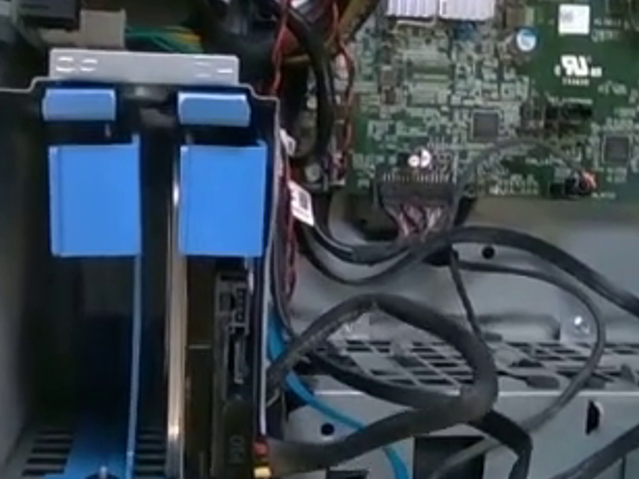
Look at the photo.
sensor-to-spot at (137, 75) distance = 18.8 cm
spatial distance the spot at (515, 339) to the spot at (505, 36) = 13.0 cm
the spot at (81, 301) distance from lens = 32.5 cm
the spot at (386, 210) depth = 34.2 cm
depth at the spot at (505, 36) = 35.0 cm
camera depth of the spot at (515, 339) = 37.3 cm
